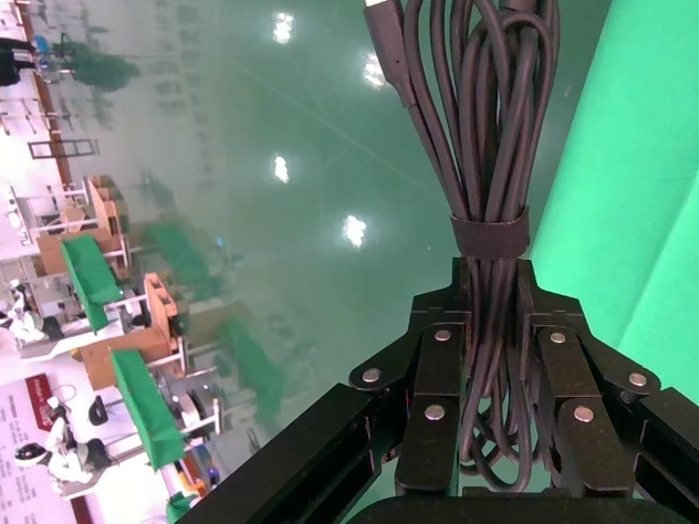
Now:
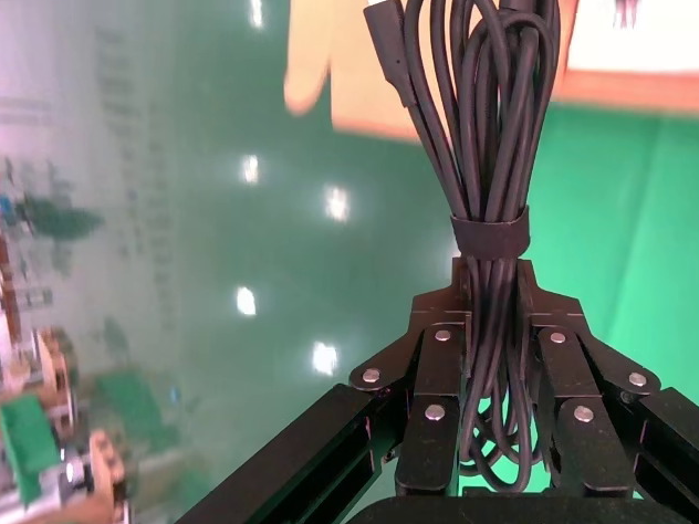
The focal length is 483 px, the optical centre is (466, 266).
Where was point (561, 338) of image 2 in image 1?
on the gripper
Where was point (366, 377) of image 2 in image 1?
on the gripper
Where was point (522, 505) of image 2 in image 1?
on the gripper
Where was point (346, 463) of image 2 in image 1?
on the gripper
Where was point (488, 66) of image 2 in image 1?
moved
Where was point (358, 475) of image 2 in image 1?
on the gripper
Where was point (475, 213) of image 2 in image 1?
on the gripper
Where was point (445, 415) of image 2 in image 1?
on the gripper
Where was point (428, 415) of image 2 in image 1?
on the gripper
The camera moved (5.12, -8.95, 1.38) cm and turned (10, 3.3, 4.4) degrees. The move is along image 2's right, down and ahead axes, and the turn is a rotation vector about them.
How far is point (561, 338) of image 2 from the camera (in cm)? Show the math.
Match in image 1: it moves with the camera, so can't triangulate
Depth by eye ≈ 12.0 cm
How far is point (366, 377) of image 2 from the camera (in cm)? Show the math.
Match in image 1: it moves with the camera, so can't triangulate
Depth by eye ≈ 10.8 cm
